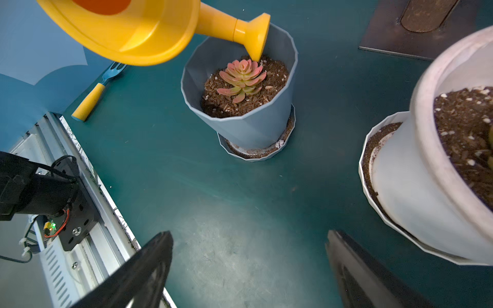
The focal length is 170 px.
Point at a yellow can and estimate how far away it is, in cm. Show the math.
Pixel: (128, 34)
Edges: (66, 33), (268, 33)
Size in pixels = 268 - 66 = 202 px
Actual size ≈ 14.9 cm
Depth = focal length × actual size / size in pixels = 170 × 14.9 / 202 = 12.5 cm
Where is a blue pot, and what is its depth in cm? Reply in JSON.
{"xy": [248, 130], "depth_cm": 20.3}
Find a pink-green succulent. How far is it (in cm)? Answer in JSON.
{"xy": [242, 77], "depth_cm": 22.5}
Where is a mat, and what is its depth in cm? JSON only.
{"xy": [212, 186], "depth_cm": 28.9}
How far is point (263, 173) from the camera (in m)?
0.276
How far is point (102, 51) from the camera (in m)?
0.117
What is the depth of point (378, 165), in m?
0.208
